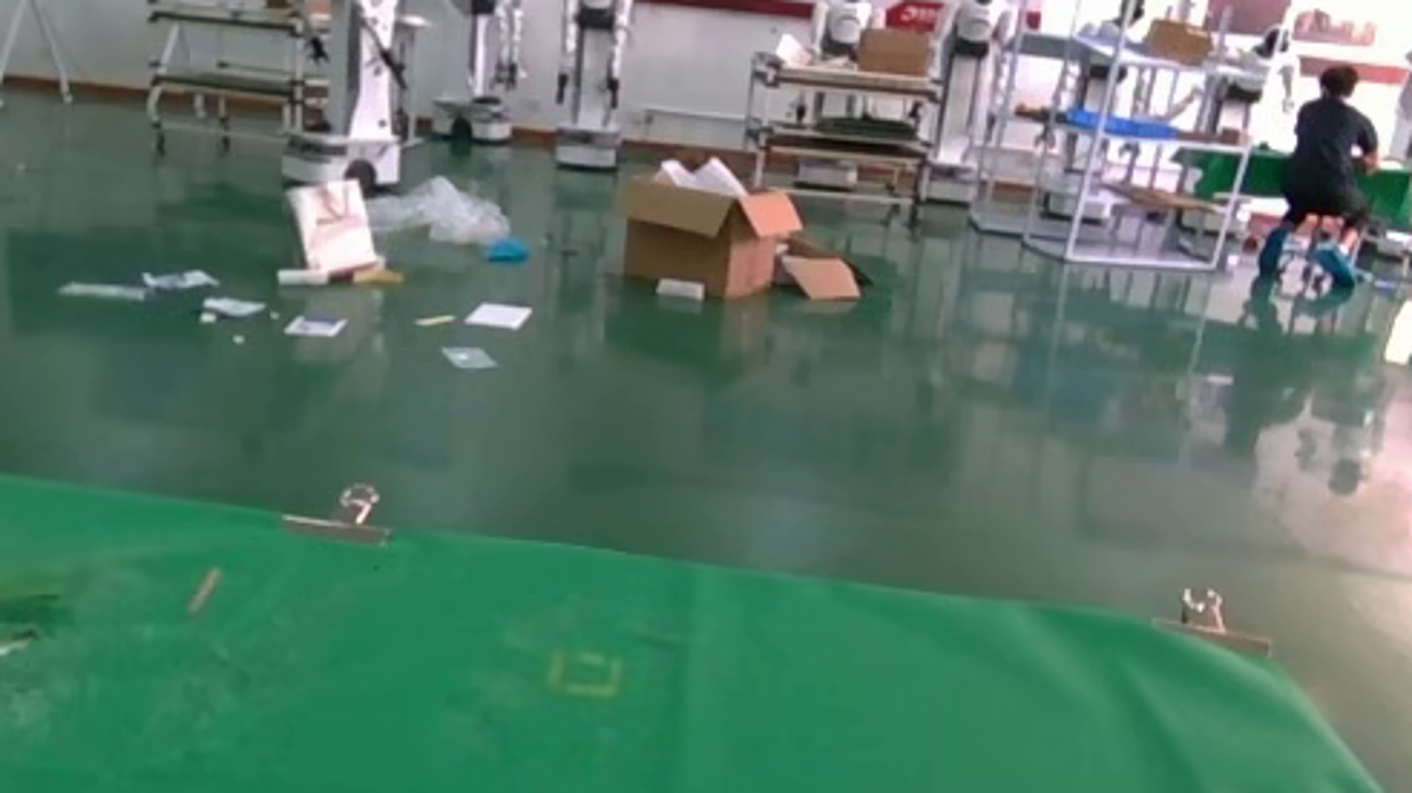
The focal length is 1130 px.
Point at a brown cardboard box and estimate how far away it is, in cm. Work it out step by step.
Position in the image: (688, 234)
Edge pixels: (629, 231), (774, 248)
Span in pixels = √((774 − 629)² + (248 − 231)²) = 146 px
Real span ≈ 56.6 cm
Depth = focal length × real span / span in pixels = 1130 × 56.6 / 146 = 438.1 cm
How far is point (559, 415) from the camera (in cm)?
326.8
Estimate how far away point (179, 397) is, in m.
2.984
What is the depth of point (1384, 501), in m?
3.480
